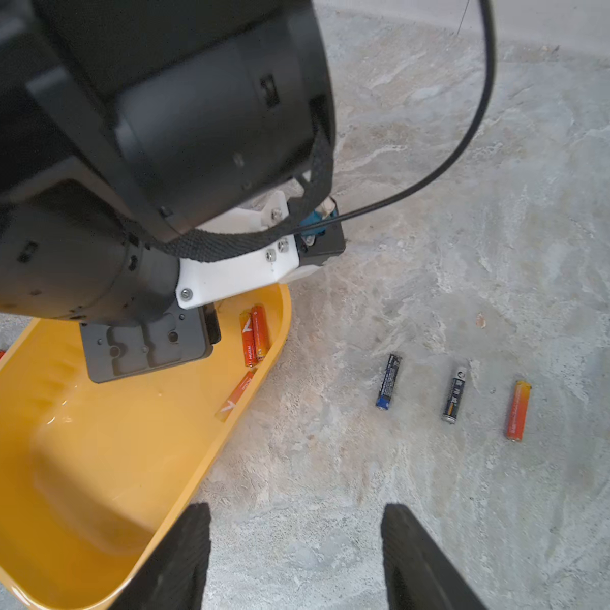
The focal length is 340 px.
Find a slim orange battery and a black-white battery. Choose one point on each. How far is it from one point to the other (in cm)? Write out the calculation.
Slim orange battery: at (246, 316), depth: about 30.9 cm
Black-white battery: at (453, 401), depth: about 26.8 cm
Gap across the image: about 17.9 cm
Depth gap = 30.9 - 26.8 = 4.1 cm
Distance = sqrt(gap across the image^2 + depth gap^2) = sqrt(17.9^2 + 4.1^2) = 18.4 cm
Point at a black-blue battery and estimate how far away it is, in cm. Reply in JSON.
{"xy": [382, 403], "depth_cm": 27.2}
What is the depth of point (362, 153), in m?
0.353
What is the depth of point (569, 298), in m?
0.292
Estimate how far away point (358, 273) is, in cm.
31.5
